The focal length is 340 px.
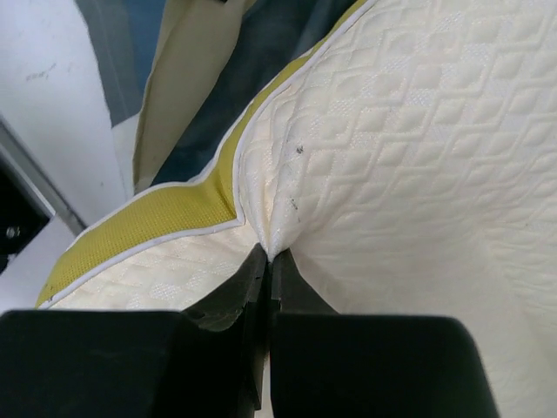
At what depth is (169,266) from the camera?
14.9 cm

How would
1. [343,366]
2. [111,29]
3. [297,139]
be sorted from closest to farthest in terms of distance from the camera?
[343,366] → [297,139] → [111,29]

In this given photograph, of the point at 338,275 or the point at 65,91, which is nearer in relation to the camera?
the point at 338,275

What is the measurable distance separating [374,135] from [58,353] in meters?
0.128

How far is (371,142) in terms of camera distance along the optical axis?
5.42 inches

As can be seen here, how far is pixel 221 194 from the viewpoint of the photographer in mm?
157

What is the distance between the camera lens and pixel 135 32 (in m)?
0.333

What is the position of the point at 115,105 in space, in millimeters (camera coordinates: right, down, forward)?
(-178, -106, 358)

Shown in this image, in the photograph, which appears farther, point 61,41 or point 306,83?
point 61,41

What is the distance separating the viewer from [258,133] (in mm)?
137

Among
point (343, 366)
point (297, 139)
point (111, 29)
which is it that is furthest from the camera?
point (111, 29)

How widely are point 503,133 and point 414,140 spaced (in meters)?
0.044

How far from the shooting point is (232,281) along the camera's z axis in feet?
0.318

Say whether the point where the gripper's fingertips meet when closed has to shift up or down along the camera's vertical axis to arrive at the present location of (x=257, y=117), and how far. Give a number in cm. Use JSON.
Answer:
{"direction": "up", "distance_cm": 5.5}

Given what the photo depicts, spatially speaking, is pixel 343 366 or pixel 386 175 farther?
pixel 386 175

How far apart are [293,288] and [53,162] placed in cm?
39.5

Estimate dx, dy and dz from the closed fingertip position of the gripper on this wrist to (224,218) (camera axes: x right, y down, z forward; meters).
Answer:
(-0.020, -0.014, 0.001)

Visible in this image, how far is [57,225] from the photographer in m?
0.383

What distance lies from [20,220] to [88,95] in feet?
0.546

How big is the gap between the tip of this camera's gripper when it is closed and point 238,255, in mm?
15

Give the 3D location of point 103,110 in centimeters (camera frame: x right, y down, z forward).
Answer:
(-19.3, -10.3, 36.1)

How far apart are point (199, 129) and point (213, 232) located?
0.215 meters

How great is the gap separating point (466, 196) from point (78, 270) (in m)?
0.184

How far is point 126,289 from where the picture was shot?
14.8 centimetres

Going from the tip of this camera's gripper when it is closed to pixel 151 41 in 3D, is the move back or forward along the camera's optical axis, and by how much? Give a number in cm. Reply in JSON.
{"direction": "forward", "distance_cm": 17.8}

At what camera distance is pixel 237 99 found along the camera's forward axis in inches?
13.05

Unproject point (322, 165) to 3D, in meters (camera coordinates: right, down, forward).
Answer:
(0.015, -0.016, 0.134)
